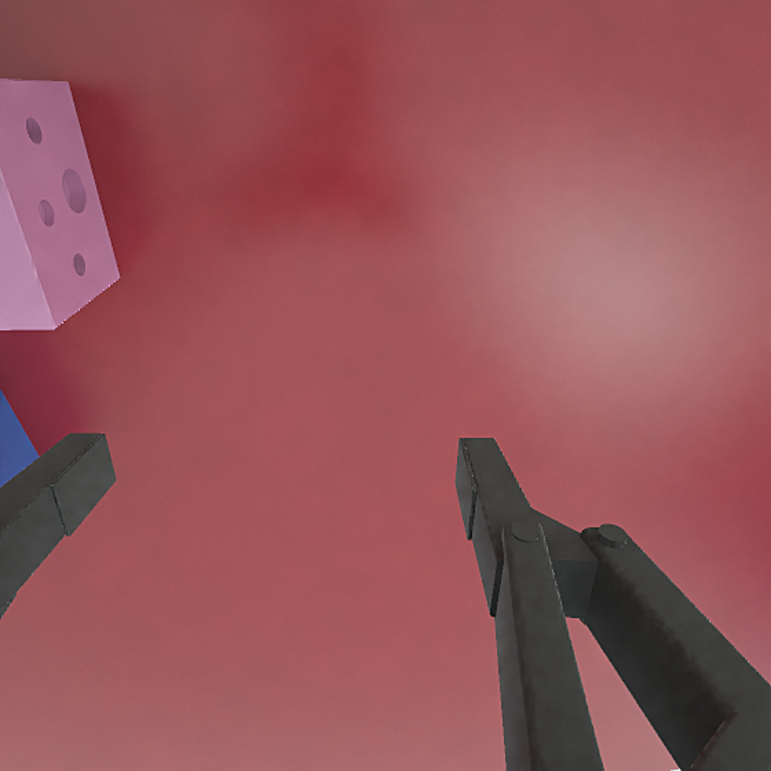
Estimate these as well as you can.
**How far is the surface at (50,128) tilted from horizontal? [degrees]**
90

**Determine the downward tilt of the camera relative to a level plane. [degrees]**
60

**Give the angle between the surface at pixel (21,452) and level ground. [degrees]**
90

